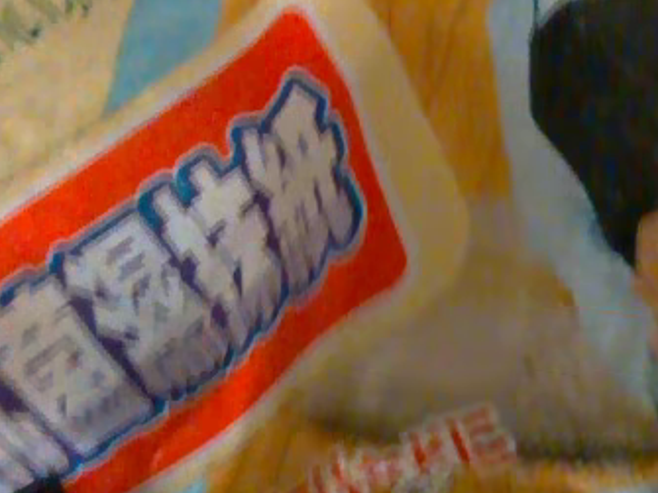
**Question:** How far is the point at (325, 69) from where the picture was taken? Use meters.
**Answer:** ~0.08 meters

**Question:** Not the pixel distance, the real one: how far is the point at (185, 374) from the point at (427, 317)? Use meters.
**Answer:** ~0.03 meters

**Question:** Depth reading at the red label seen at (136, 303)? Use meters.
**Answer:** ~0.09 meters

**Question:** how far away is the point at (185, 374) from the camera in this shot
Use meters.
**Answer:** ~0.09 meters

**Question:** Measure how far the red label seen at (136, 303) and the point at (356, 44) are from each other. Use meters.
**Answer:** ~0.04 meters

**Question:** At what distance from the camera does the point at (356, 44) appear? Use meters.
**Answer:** ~0.08 meters

